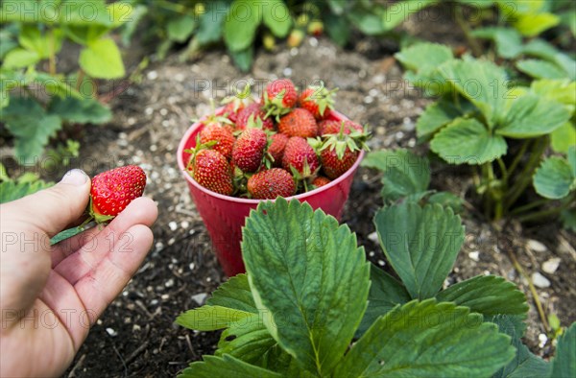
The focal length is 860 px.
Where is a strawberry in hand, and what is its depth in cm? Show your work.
Pixel: (115, 191)
Endpoints: (90, 214), (141, 168)
Size in the image = sqrt((141 - 90)^2 + (214 - 168)^2) = 69 px
Physical size: about 3.8 cm
Distance = focal length * physical size / size in the image = 860 * 3.8 / 69 = 47.4 cm
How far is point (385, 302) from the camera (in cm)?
50.4
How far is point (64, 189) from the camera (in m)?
0.468
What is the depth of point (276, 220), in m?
0.450
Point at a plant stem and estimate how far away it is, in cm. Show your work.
Pixel: (531, 290)
Endpoints: (510, 248), (549, 331)
Size in the image = sqrt((549 - 510)^2 + (331 - 248)^2) = 92 px
Physical size: about 6.2 cm
Distance = focal length * physical size / size in the image = 860 * 6.2 / 92 = 58.0 cm
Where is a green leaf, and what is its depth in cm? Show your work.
Pixel: (305, 280)
Endpoints: (278, 198), (334, 365)
Size in the image = sqrt((334 - 278)^2 + (365 - 198)^2) = 176 px
Physical size: about 8.9 cm
Distance = focal length * physical size / size in the image = 860 * 8.9 / 176 = 43.5 cm
